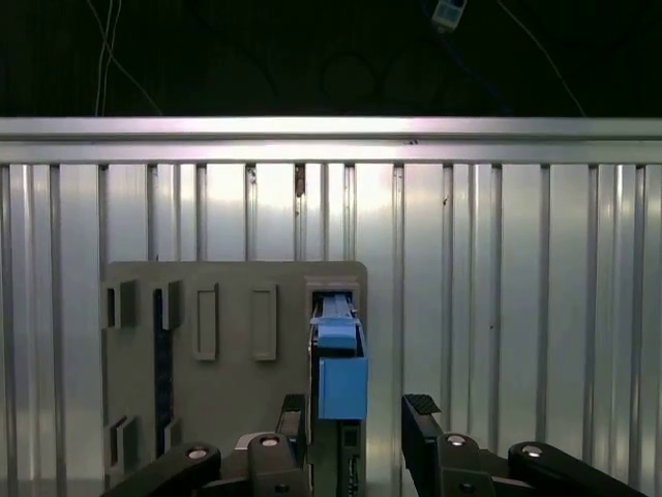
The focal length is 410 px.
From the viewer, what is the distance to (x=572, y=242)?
33.6cm

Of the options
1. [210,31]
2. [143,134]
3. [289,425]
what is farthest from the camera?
[210,31]

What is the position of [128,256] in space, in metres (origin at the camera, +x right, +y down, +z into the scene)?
(-0.163, 0.002, 0.333)

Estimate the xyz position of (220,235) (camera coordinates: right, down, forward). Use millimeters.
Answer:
(-87, -14, 333)

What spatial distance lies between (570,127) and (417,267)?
0.167 metres

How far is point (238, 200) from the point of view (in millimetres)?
332

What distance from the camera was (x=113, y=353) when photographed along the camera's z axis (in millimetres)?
327

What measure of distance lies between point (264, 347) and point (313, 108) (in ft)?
3.096

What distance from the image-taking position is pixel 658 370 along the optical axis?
0.339 meters

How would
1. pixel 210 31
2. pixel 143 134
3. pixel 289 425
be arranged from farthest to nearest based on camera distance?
pixel 210 31 > pixel 143 134 > pixel 289 425

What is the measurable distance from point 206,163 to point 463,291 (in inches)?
9.23

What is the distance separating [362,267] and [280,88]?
3.097 feet

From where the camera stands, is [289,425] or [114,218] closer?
[289,425]

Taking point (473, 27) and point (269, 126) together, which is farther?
point (473, 27)

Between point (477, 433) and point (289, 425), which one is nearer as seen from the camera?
point (289, 425)

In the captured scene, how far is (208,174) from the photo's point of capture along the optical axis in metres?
0.331

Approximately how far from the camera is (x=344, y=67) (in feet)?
3.711

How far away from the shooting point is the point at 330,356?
175mm

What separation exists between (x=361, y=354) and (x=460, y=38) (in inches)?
47.35

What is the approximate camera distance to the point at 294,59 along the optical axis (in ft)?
3.708

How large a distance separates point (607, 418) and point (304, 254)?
0.289 m

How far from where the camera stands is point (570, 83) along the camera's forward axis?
1.145 meters

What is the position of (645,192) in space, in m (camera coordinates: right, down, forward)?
(0.262, -0.050, 0.335)
